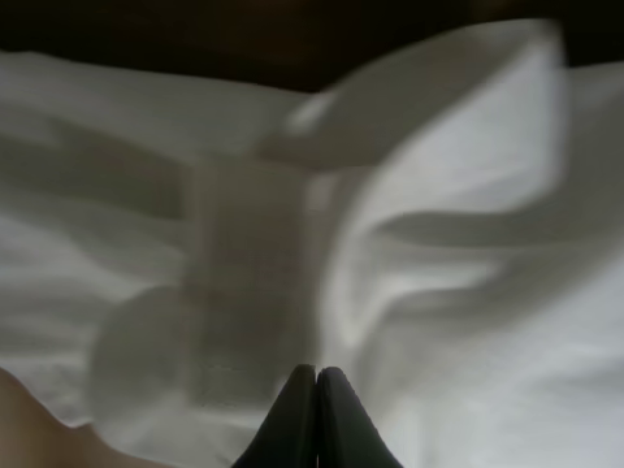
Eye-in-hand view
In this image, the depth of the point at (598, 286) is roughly 12.8 cm.
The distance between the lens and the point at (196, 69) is 12.1 cm.
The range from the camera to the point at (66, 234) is 15.0 cm.
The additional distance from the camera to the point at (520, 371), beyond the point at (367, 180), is 2.6 cm.
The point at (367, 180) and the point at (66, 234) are 10.8 cm apart.
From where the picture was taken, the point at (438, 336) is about 15.1 cm away.
